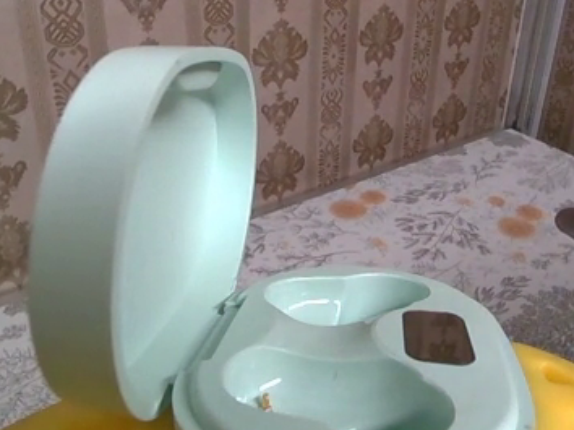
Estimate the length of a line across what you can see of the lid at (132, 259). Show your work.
Actual size ~ 3.5 cm
Endpoints: (103, 406), (175, 47)
Size in the image = sqrt((175 - 103)**2 + (406 - 47)**2) = 366 px
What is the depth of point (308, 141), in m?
0.733
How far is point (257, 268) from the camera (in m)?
0.591
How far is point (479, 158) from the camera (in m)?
0.826
